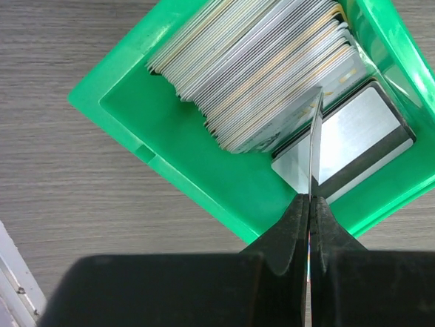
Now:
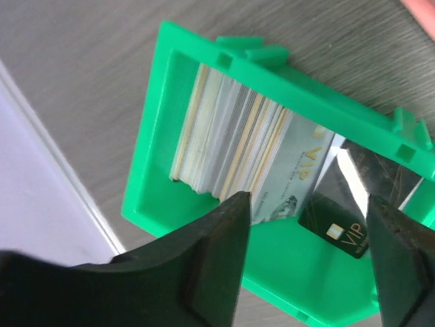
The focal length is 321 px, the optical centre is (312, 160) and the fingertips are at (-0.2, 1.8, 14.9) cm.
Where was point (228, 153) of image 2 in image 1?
[252, 64]
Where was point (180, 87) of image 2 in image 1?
out of view
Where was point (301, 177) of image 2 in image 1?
[299, 116]
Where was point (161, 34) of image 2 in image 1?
out of view
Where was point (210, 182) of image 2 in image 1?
[205, 91]
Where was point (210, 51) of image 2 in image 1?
out of view
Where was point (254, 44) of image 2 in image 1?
out of view
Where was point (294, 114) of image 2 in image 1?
[351, 55]
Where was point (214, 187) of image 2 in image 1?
[208, 101]
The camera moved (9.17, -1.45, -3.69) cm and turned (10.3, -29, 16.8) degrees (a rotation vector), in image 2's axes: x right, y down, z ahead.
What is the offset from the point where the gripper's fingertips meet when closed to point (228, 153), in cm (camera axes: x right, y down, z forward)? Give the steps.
Same point in image 1: (252, 64)
Lens distortion: small
Without the rotation = (252, 64) rotated by (-10.3, 29, -16.8) degrees = (399, 120)
Parallax in x = 399 - 228 = 171 px
Pixels from centre = 399 - 312 = 87 px
Depth = (focal length * move right - pixels from centre * move ahead) / parallax = (321 * 9.17 - 87 * (-3.69)) / 171 = (2943.57 - (-321.03)) / 171 = 3264.6 / 171 = 19.1 cm
Right of the camera = (x - centre x) * depth / focal length = (228 - 312) * 19.1 / 321 = -5.0 cm
Down from the camera = (y - centre y) * depth / focal length = (153 - 160) * 19.1 / 321 = -0.4 cm
From the fingertips = (right, down, depth) - fingertips = (-5.0, -0.4, 19.1) - (-0.2, 1.8, 14.9) = (-4.8, -2.2, 4.2) cm
Is that point where the fingertips would close? no
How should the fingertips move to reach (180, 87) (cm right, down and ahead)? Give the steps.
Same point in image 1: out of view, so can't triangulate
Depth by eye ≈ 16.4 cm
Right of the camera = (x - centre x) * depth / focal length = (180 - 312) * 16.4 / 321 = -6.7 cm
Down from the camera = (y - centre y) * depth / focal length = (87 - 160) * 16.4 / 321 = -3.7 cm
From the fingertips = (right, down, depth) - fingertips = (-6.7, -3.7, 16.4) - (-0.2, 1.8, 14.9) = (-6.5, -5.5, 1.5) cm
Is that point where the fingertips would close? no
